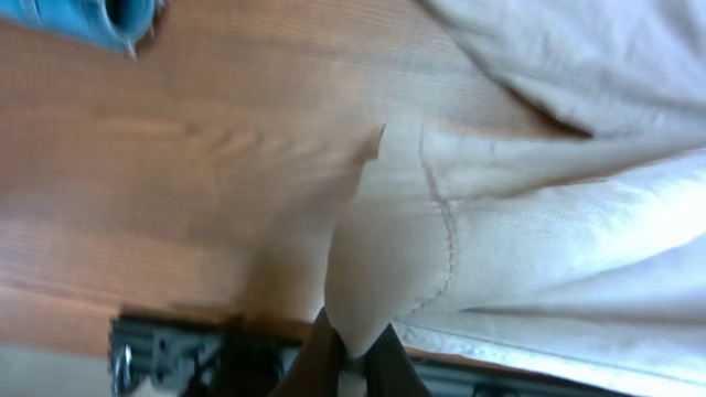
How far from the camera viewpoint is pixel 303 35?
0.326 metres

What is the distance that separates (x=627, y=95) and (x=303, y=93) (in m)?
0.284

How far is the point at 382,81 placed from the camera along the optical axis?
1.087ft

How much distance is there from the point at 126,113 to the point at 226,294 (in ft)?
0.680

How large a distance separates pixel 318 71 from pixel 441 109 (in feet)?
0.395

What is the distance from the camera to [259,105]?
0.340 meters

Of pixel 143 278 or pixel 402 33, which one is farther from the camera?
pixel 143 278

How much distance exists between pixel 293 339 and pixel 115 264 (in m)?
0.207

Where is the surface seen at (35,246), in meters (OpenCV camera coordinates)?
(-0.338, 0.050, 0.377)

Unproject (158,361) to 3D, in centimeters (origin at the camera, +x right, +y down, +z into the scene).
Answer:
(-19.8, 16.3, 35.9)

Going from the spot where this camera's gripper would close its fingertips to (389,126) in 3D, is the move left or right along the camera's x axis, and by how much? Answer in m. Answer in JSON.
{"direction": "right", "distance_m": 0.035}

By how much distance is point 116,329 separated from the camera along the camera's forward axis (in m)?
0.373

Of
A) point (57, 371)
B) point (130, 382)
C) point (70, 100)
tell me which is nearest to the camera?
point (70, 100)

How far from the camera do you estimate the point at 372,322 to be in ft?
0.280

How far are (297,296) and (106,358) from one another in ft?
0.758

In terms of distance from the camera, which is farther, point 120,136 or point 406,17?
point 120,136

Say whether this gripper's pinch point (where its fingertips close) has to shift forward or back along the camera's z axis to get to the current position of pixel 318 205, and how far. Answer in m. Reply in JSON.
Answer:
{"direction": "forward", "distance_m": 0.261}

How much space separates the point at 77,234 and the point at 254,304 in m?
0.199

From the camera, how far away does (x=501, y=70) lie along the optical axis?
31.4cm

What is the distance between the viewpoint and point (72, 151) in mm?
355

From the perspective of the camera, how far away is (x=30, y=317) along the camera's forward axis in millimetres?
394

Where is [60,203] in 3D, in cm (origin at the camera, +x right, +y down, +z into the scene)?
(-30.4, 0.4, 36.6)

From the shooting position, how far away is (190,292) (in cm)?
38.0

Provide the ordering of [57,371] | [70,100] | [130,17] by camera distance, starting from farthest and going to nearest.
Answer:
[57,371] > [70,100] > [130,17]

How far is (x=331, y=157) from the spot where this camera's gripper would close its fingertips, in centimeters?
26.3

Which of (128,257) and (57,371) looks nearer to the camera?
(128,257)

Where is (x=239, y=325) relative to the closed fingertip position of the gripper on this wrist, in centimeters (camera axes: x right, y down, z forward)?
(-11.3, 9.3, 26.2)
